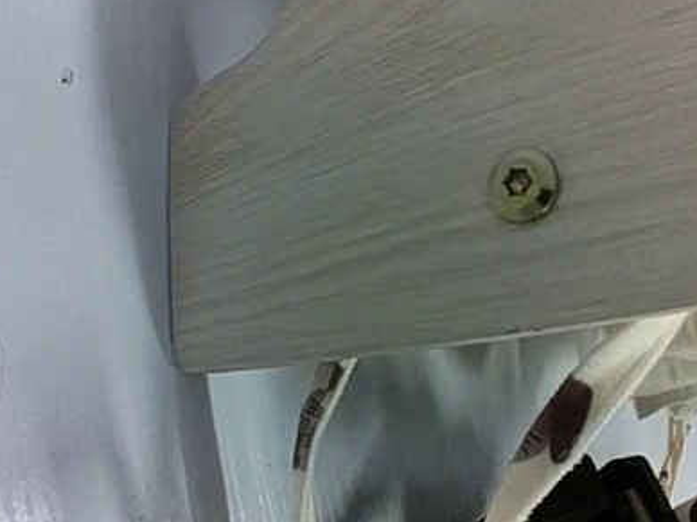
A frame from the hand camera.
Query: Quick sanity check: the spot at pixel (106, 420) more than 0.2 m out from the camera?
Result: no
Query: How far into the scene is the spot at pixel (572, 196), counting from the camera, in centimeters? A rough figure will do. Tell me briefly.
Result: Measured from the camera, the spot at pixel (572, 196) is 9 cm away.
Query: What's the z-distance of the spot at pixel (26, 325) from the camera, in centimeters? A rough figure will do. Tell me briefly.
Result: Seen from the camera, the spot at pixel (26, 325) lies at a depth of 13 cm.
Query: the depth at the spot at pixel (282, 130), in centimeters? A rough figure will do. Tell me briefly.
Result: In camera coordinates, the spot at pixel (282, 130) has a depth of 13 cm.
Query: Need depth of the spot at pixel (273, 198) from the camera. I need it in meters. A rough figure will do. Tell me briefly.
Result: From the lens, the spot at pixel (273, 198) is about 0.13 m away.
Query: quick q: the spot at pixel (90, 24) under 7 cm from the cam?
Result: no
